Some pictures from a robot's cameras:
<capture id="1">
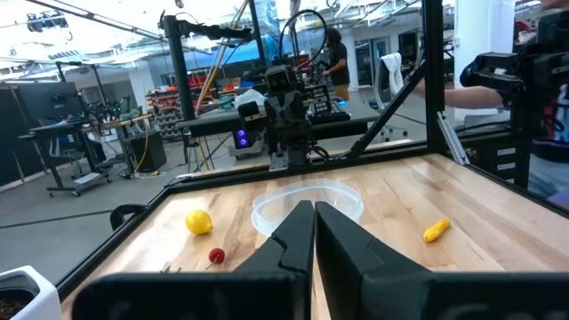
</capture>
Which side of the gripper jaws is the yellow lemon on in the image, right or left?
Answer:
left
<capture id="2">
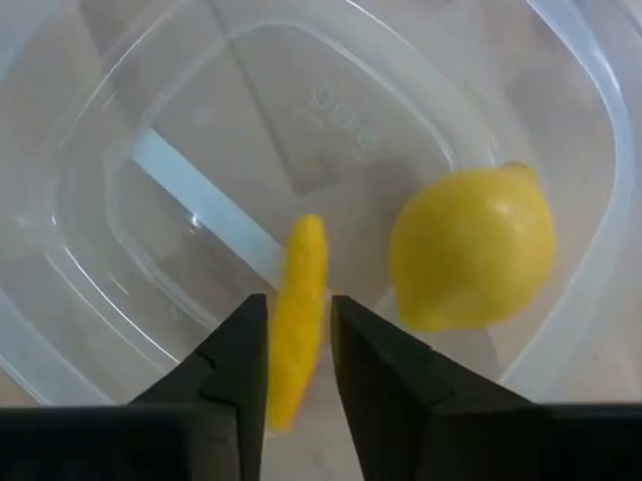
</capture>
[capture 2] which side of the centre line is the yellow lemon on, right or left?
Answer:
right
